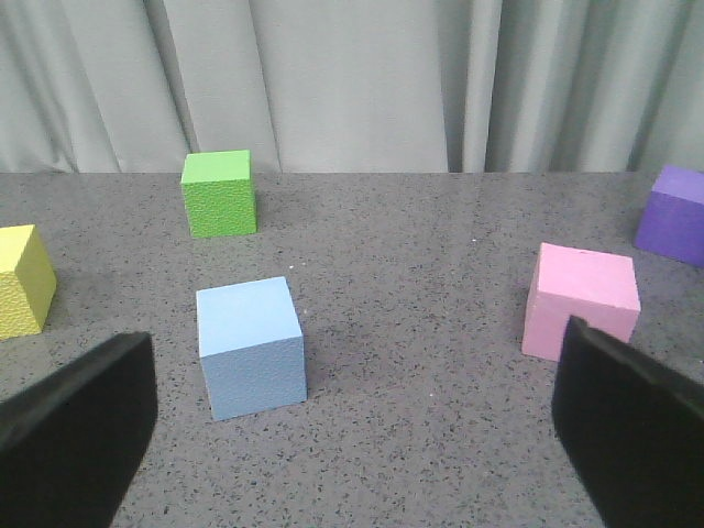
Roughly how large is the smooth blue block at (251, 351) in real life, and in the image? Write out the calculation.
Real span: about 8.3 cm
Edges: (238, 284), (263, 410)
Span in pixels = sqrt((263 - 238)^2 + (410 - 284)^2) = 128 px
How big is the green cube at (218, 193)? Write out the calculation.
Real span: about 8.1 cm
Edges: (215, 152), (221, 235)
Span in pixels = sqrt((221 - 215)^2 + (235 - 152)^2) = 83 px
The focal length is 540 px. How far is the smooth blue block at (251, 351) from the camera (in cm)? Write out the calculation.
Distance from the camera = focal length * real span / span in pixels = 540 * 8.3 / 128 = 35.0 cm
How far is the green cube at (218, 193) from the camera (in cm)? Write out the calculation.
Distance from the camera = focal length * real span / span in pixels = 540 * 8.1 / 83 = 52.7 cm
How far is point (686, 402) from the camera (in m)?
0.072
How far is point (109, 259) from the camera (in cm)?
49.2
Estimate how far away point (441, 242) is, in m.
0.510
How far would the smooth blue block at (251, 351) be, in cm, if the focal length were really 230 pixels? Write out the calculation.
Distance from the camera = focal length * real span / span in pixels = 230 * 8.3 / 128 = 14.9 cm
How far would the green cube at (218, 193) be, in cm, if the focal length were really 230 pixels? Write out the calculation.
Distance from the camera = focal length * real span / span in pixels = 230 * 8.1 / 83 = 22.4 cm
